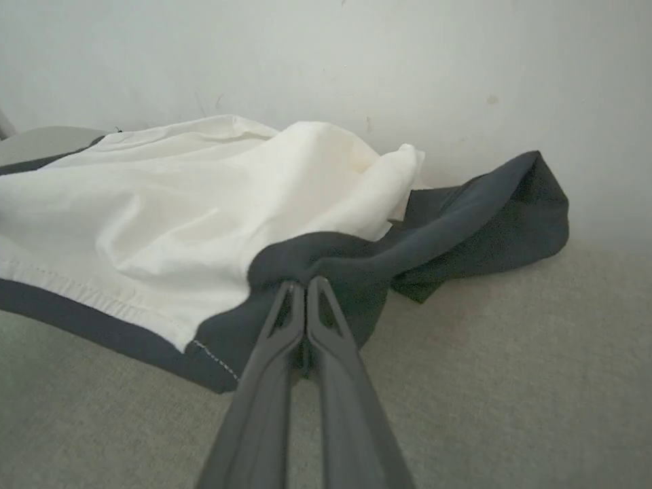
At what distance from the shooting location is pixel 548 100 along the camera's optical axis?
0.31 meters

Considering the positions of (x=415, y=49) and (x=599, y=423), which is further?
(x=415, y=49)

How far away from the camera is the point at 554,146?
1.105ft

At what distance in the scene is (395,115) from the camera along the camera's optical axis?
38.3cm

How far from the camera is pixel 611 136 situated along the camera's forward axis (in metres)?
0.31

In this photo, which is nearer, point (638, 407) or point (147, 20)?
point (638, 407)

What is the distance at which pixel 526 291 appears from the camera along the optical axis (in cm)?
20.6

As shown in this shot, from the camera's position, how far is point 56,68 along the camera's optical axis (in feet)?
1.93

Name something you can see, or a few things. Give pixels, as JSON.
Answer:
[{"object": "garment", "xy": [146, 210]}]

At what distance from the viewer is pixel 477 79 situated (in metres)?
0.32

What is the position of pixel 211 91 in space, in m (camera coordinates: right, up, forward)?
(-0.165, 0.221, 0.470)

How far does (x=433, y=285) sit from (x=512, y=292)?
0.150 ft

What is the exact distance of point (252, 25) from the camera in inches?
14.83

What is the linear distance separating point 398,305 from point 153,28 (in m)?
0.49

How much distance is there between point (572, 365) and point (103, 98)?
0.76 meters

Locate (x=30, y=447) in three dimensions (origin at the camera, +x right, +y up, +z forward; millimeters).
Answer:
(-150, -103, 155)

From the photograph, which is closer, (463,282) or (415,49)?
(463,282)
